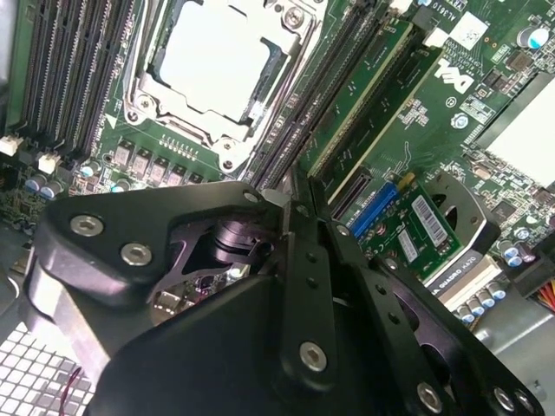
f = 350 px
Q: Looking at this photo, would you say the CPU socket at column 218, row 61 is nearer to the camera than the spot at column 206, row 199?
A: No.
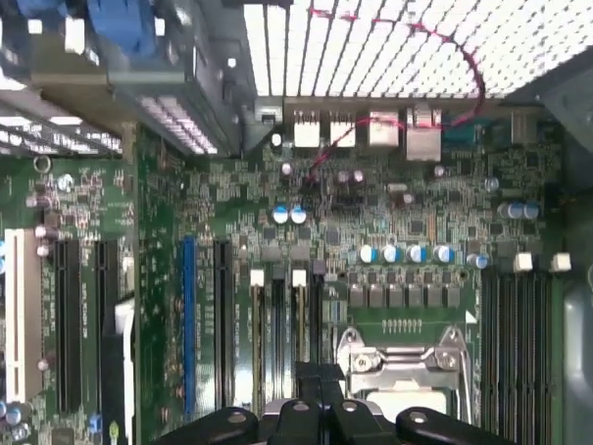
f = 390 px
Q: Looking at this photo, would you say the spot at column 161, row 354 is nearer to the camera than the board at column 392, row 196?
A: Yes.
